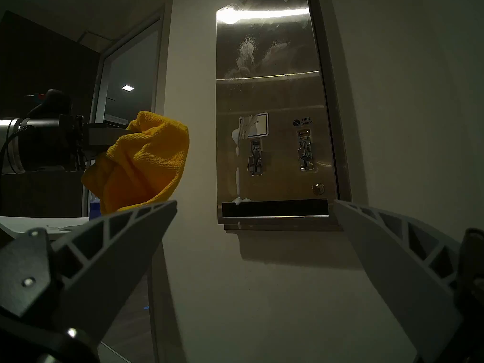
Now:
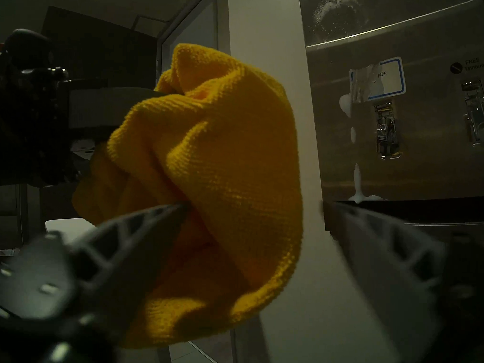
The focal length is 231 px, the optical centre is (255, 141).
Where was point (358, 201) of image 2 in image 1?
[237, 202]
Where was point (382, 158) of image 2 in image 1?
[252, 175]
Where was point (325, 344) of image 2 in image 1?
[220, 318]
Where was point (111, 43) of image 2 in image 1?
[55, 53]
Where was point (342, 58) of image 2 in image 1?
[236, 108]
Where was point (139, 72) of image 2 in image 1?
[78, 84]
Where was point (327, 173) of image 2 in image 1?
[221, 184]
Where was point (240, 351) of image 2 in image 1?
[161, 352]
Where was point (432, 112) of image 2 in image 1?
[280, 148]
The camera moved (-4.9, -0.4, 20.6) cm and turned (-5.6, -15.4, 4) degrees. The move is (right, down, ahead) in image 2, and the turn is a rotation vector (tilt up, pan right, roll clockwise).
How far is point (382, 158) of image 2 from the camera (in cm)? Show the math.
In image 1: (252, 175)
Lens distortion: too large to triangulate
Depth ≈ 34.2 cm
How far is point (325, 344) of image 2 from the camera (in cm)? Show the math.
In image 1: (220, 318)
Lens distortion: too large to triangulate
Depth ≈ 42.6 cm
